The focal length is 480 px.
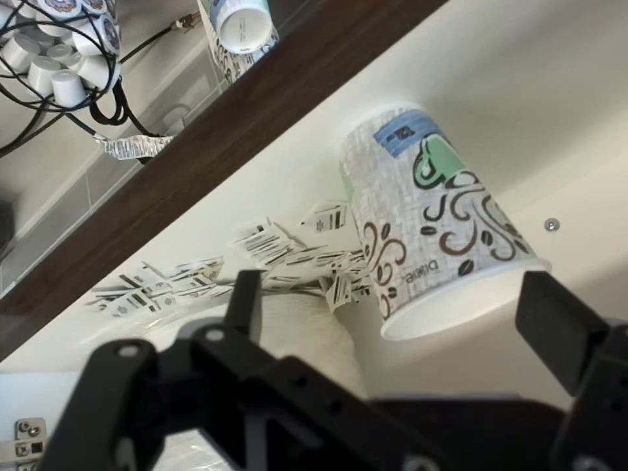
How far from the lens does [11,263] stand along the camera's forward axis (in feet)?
3.751

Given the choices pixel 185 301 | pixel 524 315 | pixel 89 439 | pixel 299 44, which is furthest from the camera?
pixel 185 301

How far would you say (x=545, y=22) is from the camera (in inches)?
9.87

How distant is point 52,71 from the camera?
2.213 feet

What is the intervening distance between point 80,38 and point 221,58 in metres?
0.192

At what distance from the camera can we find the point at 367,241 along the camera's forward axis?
0.242 metres

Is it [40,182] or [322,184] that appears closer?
[322,184]

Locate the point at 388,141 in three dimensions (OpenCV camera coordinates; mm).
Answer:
(39, -49, 251)

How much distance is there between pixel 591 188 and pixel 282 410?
457mm

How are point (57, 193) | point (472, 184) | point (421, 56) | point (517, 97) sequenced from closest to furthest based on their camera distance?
point (472, 184), point (421, 56), point (517, 97), point (57, 193)

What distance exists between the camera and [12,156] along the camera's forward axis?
41.00 inches

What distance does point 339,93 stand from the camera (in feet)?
0.815

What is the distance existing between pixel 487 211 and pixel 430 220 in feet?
0.078

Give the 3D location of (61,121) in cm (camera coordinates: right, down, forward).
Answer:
(-53.0, -24.0, 99.4)

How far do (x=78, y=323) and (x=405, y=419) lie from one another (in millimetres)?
360

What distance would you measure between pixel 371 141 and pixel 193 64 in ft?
2.333

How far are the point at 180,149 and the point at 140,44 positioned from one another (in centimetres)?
60.2

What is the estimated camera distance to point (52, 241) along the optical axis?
3.460 ft

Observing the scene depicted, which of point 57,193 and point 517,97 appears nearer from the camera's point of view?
point 517,97

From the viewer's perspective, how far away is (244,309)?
0.129 meters

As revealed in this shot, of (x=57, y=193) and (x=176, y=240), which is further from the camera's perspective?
(x=57, y=193)

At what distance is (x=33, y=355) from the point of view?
409 millimetres

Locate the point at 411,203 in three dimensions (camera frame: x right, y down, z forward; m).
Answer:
(0.045, -0.015, 0.225)
